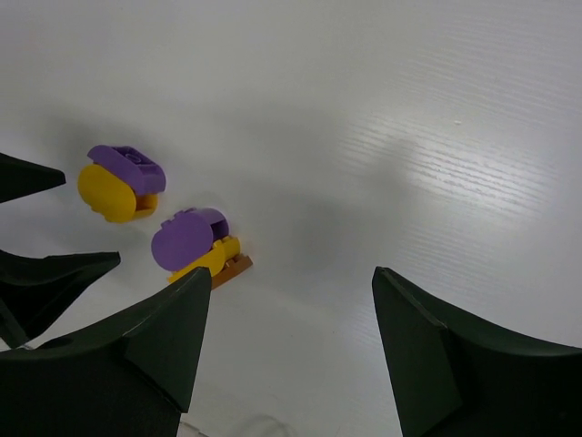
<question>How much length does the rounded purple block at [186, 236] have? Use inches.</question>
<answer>2.7 inches.</answer>
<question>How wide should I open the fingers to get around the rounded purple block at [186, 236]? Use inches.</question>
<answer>1.6 inches.</answer>
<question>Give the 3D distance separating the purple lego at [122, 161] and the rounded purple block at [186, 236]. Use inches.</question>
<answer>3.3 inches.</answer>
